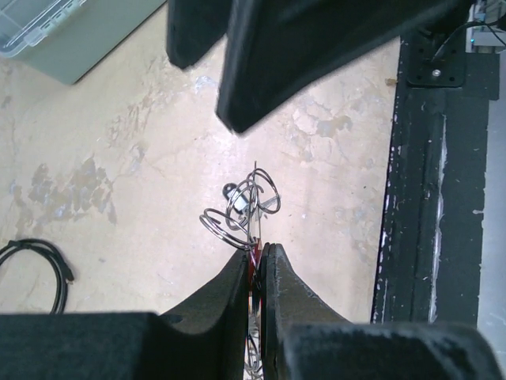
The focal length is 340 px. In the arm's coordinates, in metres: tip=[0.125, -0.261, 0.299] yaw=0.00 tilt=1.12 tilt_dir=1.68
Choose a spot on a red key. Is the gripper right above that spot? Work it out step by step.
Red key: at (256, 256)
Going straight down, the gripper lands at: (321, 273)
Gap right in the picture ≈ 0.000 m
Gap up in the picture ≈ -0.003 m
Picture right, in the arm's axes = (cos(yaw), sin(yaw)) = (cos(0.00), sin(0.00)) = (1.000, 0.000)
Picture up, in the arm's axes = (-sin(yaw), cos(yaw)) = (0.000, 1.000)
Move = gap right × picture right + gap up × picture up = 0.000 × (1.000, 0.000) + (-0.003) × (0.000, 1.000) = (0.000, -0.003) m
Target = tip + move = (0.125, -0.261) + (0.000, -0.003) = (0.125, -0.264) m
Distance to move = √(0.000² + (-0.003)²) = 0.003 m
Lined up (within 0.02 m)? 0.003 < 0.02, so yes
